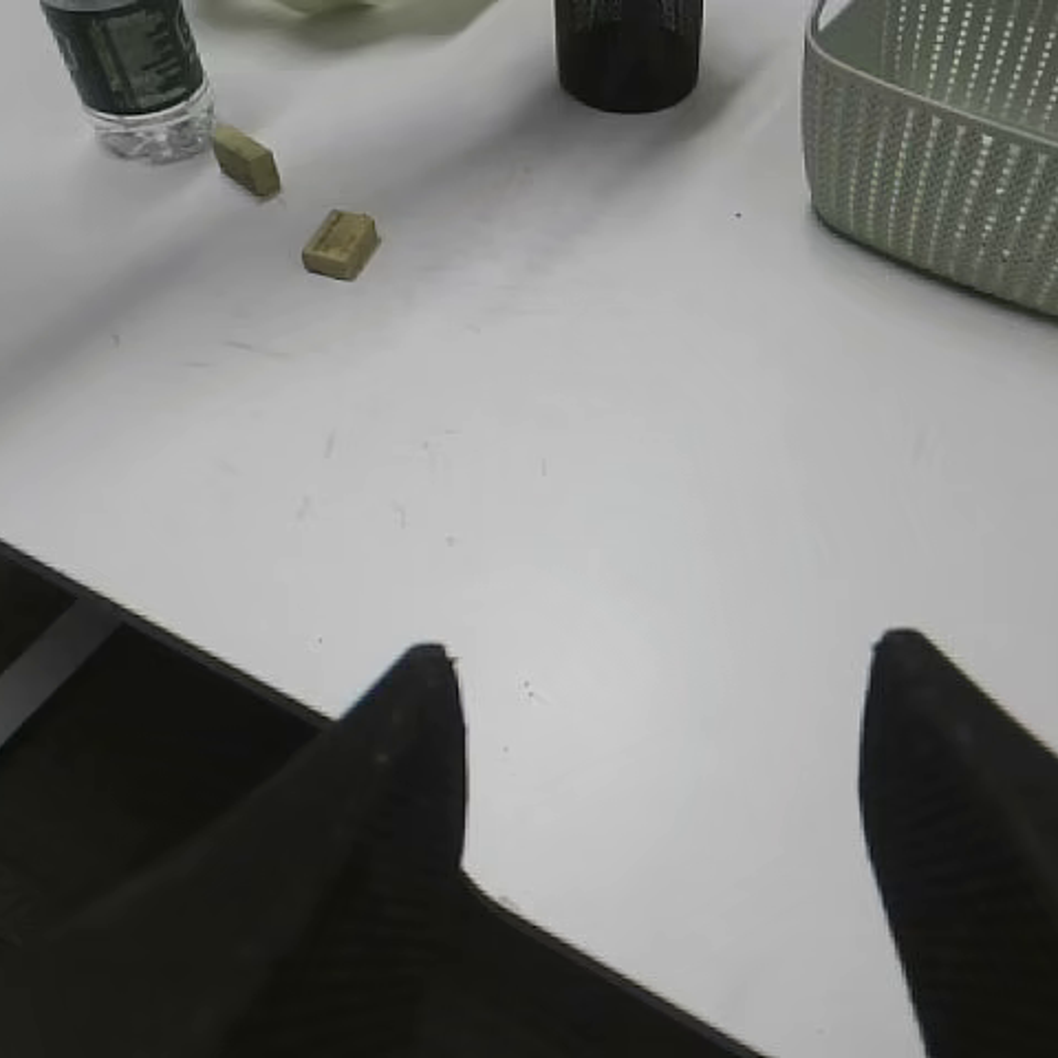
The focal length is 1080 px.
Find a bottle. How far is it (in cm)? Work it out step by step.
Location: (128, 49)
Endpoints: (78, 91), (197, 51)
Apparent span = √((197 − 78)² + (91 − 51)²) = 126 px
True span ≈ 5.6 cm
Distance = focal length × true span ÷ apparent span = 1080 × 5.6 ÷ 126 = 48.0 cm
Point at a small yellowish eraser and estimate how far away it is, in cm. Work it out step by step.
Location: (344, 243)
Endpoints: (323, 273), (362, 215)
Apparent span = √((362 − 323)² + (273 − 215)²) = 70 px
True span ≈ 3.3 cm
Distance = focal length × true span ÷ apparent span = 1080 × 3.3 ÷ 70 = 50.9 cm
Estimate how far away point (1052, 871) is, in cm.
7.5
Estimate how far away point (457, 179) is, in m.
0.53
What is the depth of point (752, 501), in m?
0.42
